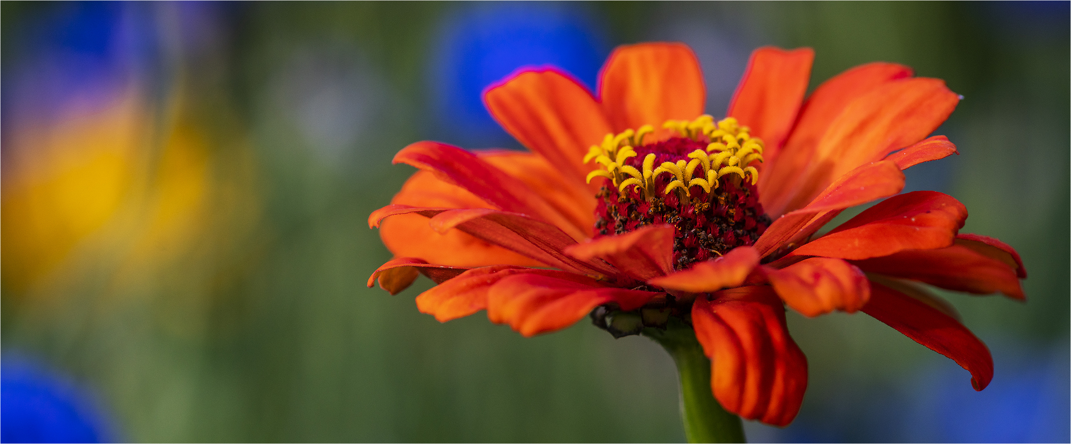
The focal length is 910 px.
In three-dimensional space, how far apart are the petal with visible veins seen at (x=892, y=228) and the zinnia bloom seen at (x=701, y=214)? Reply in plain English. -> It's about 2.5 cm.
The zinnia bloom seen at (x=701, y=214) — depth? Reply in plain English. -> The depth is 11.0 cm.
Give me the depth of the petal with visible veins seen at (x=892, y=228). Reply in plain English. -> 9.0 cm.
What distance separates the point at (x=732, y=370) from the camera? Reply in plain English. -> Close to 8.4 cm.
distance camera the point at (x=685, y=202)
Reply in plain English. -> The depth is 11.0 cm.
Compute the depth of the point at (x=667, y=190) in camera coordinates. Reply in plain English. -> Roughly 10.9 cm from the viewpoint.
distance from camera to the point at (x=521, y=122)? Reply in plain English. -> Looks like 12.6 cm.
